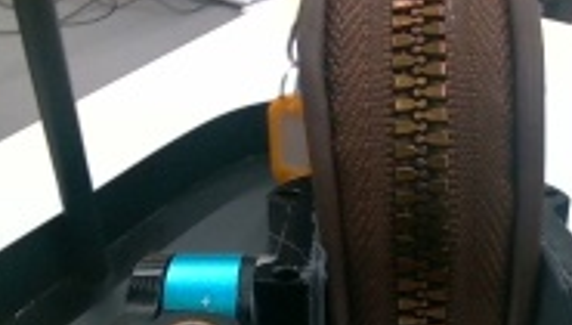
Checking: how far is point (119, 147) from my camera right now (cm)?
Approximately 37.5cm.
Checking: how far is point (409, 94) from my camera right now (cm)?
Approximately 7.5cm.
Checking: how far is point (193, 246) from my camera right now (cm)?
Approximately 29.2cm.
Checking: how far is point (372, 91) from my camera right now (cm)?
Approximately 7.6cm.
